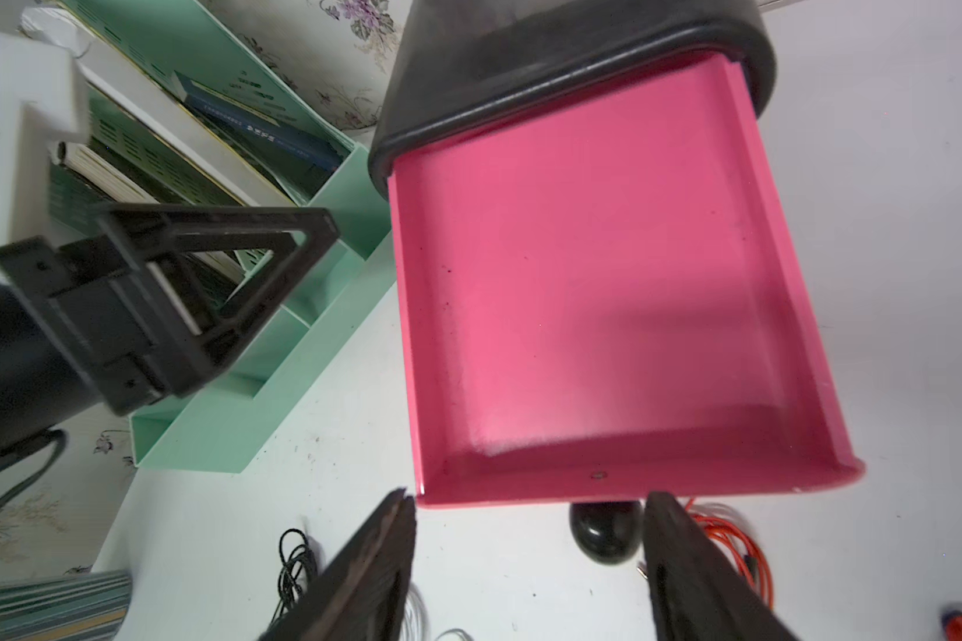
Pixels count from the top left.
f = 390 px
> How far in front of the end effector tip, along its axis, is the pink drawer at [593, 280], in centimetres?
Measured along the approach axis, the fingertips are short of the pink drawer at [593, 280] by 11.1 centimetres.
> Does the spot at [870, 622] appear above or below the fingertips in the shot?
In the shot, the spot at [870, 622] is below the fingertips.
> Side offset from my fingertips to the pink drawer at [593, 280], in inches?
For the fingers to line up with the pink drawer at [593, 280], the hand should shift 1.4 inches right.
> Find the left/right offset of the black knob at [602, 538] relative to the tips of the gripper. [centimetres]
To line the gripper up with the black knob at [602, 538], it needs to move 3.1 centimetres right.
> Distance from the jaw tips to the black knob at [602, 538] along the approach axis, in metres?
The along-axis distance from the fingertips to the black knob at [602, 538] works out to 0.033 metres.
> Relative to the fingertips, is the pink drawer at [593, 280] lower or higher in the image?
In the image, the pink drawer at [593, 280] appears higher than the fingertips.
